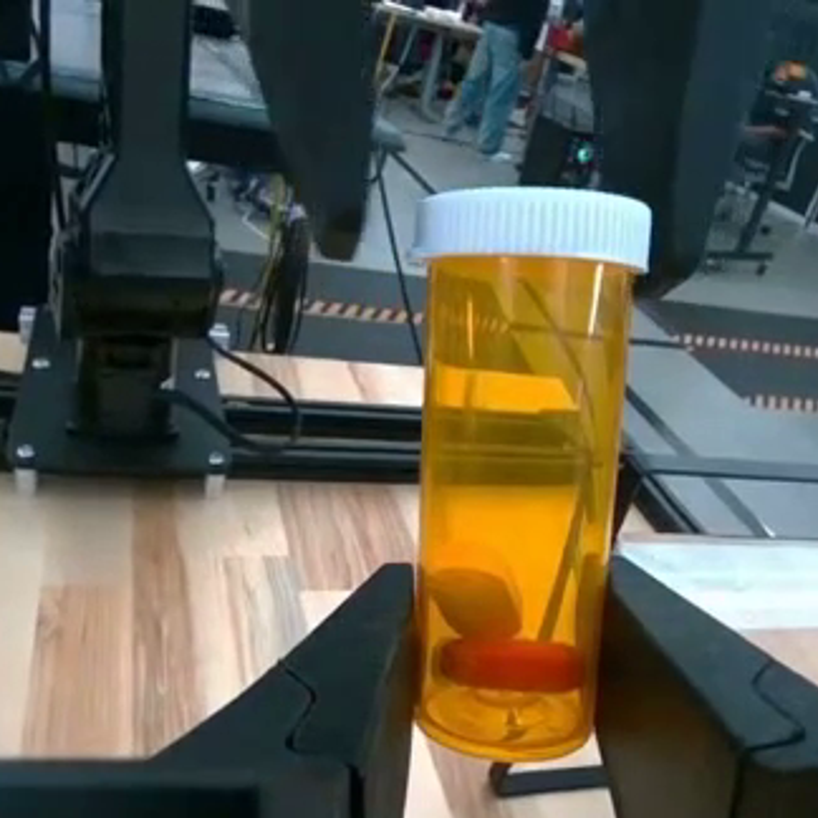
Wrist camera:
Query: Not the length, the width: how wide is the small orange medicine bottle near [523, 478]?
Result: 2.3 centimetres
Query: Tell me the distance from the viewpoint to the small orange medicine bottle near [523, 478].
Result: 9.2 centimetres
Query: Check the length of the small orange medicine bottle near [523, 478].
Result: 6.5 centimetres
